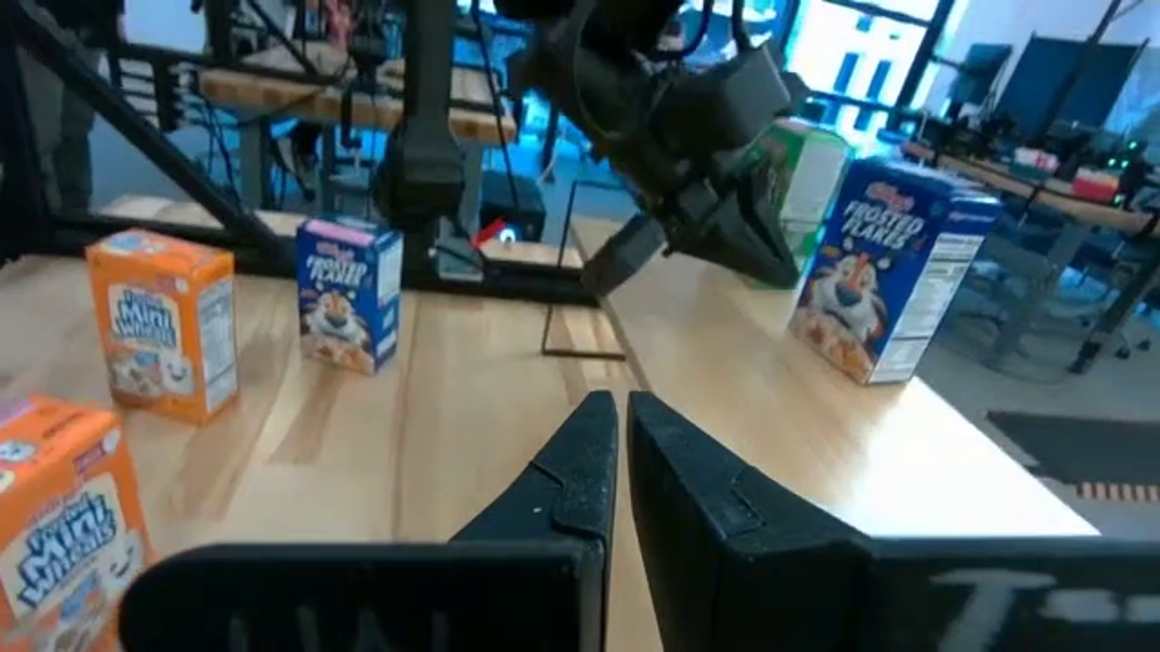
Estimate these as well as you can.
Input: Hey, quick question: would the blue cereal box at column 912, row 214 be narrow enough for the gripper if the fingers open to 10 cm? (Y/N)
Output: Y
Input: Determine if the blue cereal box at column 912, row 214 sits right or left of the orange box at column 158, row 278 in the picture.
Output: right
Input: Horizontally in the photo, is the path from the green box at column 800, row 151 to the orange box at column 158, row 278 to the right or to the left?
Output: left
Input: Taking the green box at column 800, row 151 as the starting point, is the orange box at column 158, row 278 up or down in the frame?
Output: down
